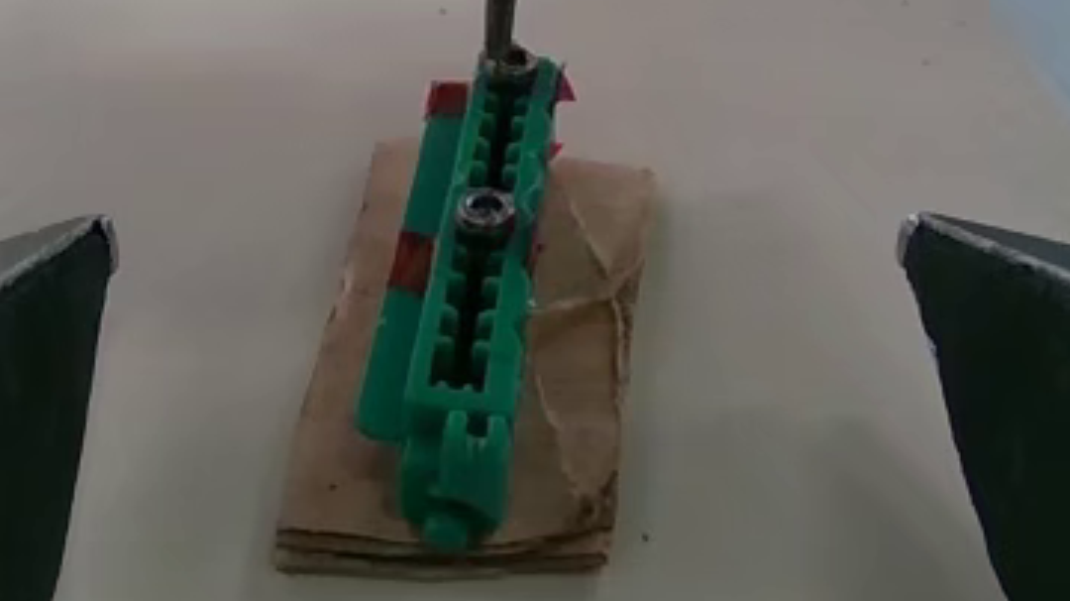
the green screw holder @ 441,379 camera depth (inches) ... 3.7
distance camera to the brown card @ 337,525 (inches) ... 3.7
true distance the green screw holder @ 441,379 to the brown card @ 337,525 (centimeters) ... 1.5
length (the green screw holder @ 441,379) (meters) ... 0.043
